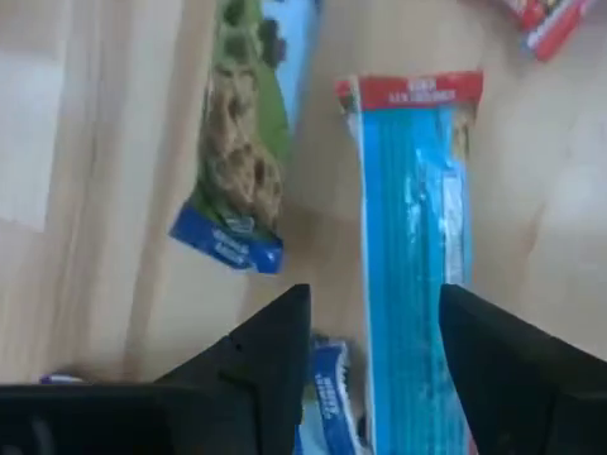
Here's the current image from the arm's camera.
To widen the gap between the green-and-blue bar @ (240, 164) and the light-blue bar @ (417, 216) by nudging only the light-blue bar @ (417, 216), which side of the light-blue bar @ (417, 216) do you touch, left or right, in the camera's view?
left
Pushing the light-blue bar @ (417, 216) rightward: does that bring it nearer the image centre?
no
